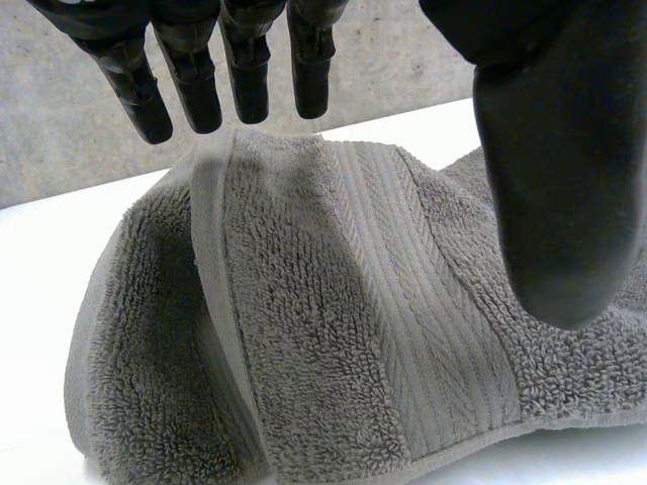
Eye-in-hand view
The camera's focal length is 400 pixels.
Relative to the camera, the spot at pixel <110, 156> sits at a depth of 635 mm.
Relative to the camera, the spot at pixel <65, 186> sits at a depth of 630 mm.
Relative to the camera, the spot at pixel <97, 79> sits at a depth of 588 mm.
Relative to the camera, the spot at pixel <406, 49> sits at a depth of 725 mm.
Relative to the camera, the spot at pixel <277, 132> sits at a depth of 707 mm.
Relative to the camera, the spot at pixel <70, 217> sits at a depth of 538 mm.
